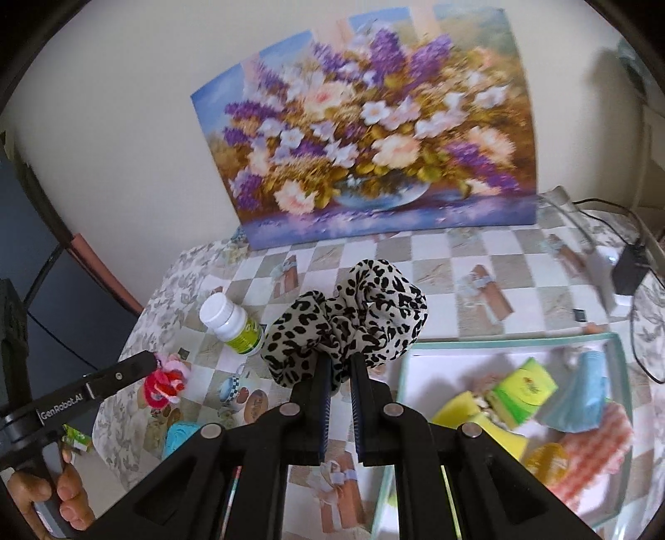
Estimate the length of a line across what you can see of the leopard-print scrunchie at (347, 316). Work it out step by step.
Actual span ≈ 9.4 cm
Opposite edges: (269, 371), (417, 287)
Span in pixels = √((417 - 269)² + (371 - 287)²) = 170 px
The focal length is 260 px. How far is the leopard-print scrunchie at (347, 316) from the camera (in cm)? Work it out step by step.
Depth = focal length · actual span / span in pixels = 260 · 9.4 / 170 = 14.4 cm
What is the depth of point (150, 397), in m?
0.152
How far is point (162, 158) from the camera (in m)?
0.502
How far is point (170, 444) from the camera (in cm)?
21.9
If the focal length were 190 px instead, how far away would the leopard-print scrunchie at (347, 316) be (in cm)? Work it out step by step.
Depth = focal length · actual span / span in pixels = 190 · 9.4 / 170 = 10.5 cm
